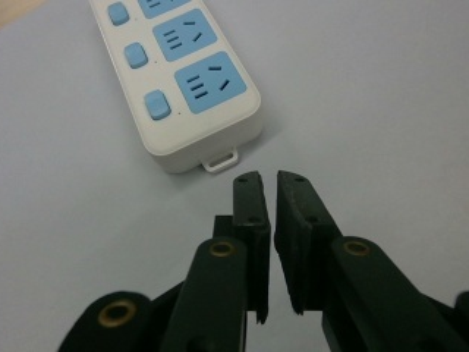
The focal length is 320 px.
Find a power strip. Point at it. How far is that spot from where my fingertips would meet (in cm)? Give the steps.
Where the fingertips would meet: pixel (272, 194), depth ≈ 11.2 cm
Power strip: pixel (192, 96), depth ≈ 18.1 cm
Ahead = object depth - fingertip depth = 18.1 - 11.2 = 6.9 cm
Right of the fingertips ≈ -3.9 cm
Down from the fingertips ≈ -5.2 cm
Straight-line distance = sqrt(ahead^2 + right^2 + down^2) = sqrt(6.9^2 + (-3.9)^2 + (-5.2)^2) = 9.5 cm
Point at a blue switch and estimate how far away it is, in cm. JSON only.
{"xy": [157, 106], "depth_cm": 18.0}
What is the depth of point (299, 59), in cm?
22.1
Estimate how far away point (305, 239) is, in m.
0.076
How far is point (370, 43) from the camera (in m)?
0.220
